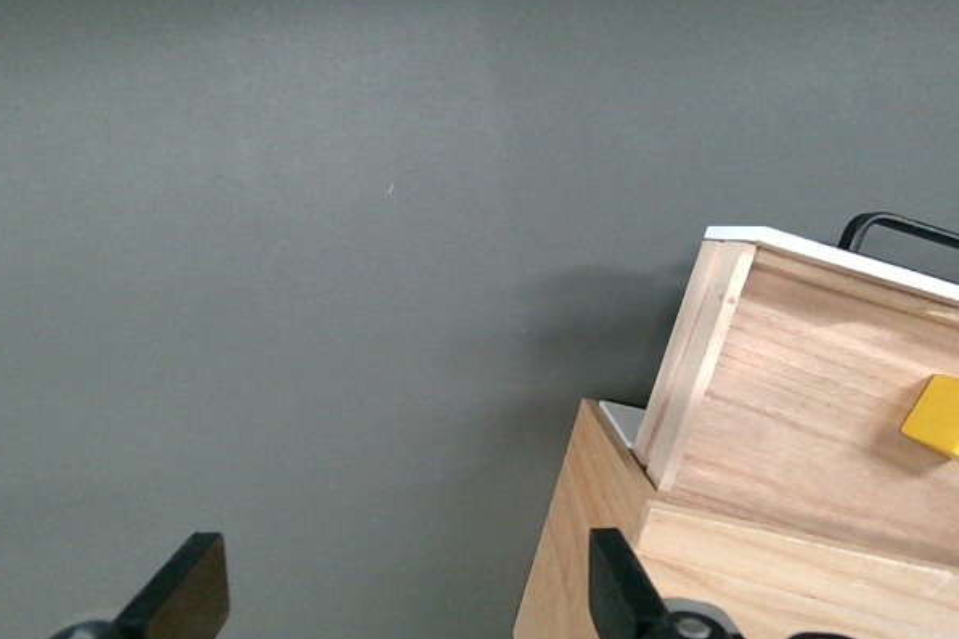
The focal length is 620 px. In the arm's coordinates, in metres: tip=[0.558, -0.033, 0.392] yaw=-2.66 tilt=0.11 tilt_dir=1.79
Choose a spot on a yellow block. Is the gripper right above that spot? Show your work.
Yellow block: pixel (932, 424)
Where the gripper would land: (450, 319)
Error right in the image ≈ 0.339 m
Error up in the image ≈ -0.059 m
Image right, in the arm's axes = (cos(yaw), sin(yaw)) = (cos(-2.66), sin(-2.66)) = (-0.886, -0.463)
Image up, in the arm's axes = (-sin(yaw), cos(yaw)) = (0.463, -0.886)
Move = error right × image right + error up × image up = 0.339 × (-0.886, -0.463) + (-0.059) × (0.463, -0.886) = (-0.328, -0.105) m
Goal = tip + move = (0.558, -0.033) + (-0.328, -0.105) = (0.230, -0.138) m
Distance to move = √((-0.328)² + (-0.105)²) = 0.344 m
Lined up (within 0.02 m)? 0.344 ≥ 0.02, so no
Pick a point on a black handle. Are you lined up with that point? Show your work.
Black handle: pixel (856, 228)
Where the gripper would land: (450, 319)
Error right in the image ≈ 0.275 m
Error up in the image ≈ 0.077 m
Image right, in the arm's axes = (cos(yaw), sin(yaw)) = (cos(-2.66), sin(-2.66)) = (-0.886, -0.463)
Image up, in the arm's axes = (-sin(yaw), cos(yaw)) = (0.463, -0.886)
Move = error right × image right + error up × image up = 0.275 × (-0.886, -0.463) + 0.077 × (0.463, -0.886) = (-0.208, -0.196) m
Goal = tip + move = (0.558, -0.033) + (-0.208, -0.196) = (0.350, -0.229) m
Distance to move = √((-0.208)² + (-0.196)²) = 0.286 m
Lined up (within 0.02 m)? 0.286 ≥ 0.02, so no
